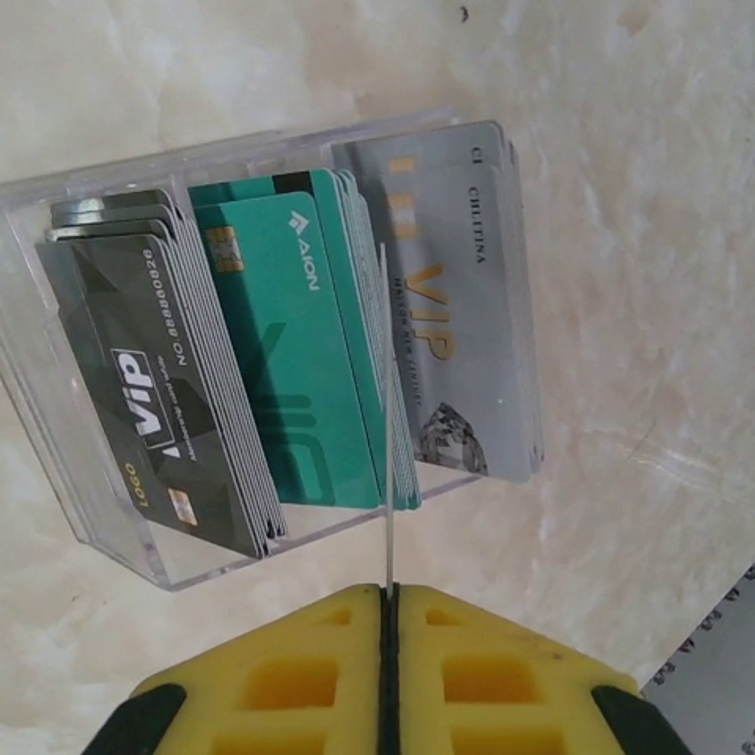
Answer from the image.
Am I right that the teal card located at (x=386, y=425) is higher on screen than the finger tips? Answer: Yes.
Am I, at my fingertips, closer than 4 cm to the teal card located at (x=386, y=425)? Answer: No.
